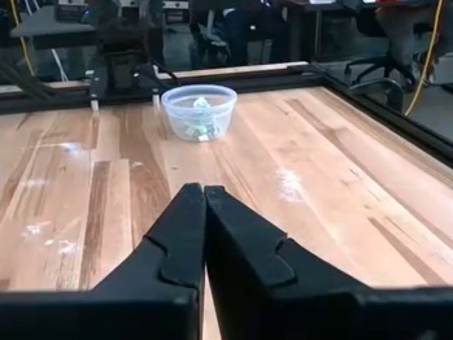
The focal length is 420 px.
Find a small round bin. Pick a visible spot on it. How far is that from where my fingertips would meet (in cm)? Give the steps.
Where the fingertips would meet: at (209, 200), depth ≈ 10.9 cm
Small round bin: at (200, 125), depth ≈ 56.3 cm
Ahead = object depth - fingertip depth = 56.3 - 10.9 = 45.4 cm
Right of the fingertips ≈ 3.2 cm
Down from the fingertips ≈ -2.3 cm
Straight-line distance = √(ahead² + right² + down²) = √(45.4² + 3.2² + (-2.3)²) = 45.6 cm
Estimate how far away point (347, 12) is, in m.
2.259
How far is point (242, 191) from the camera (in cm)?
44.9
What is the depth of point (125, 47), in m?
0.718
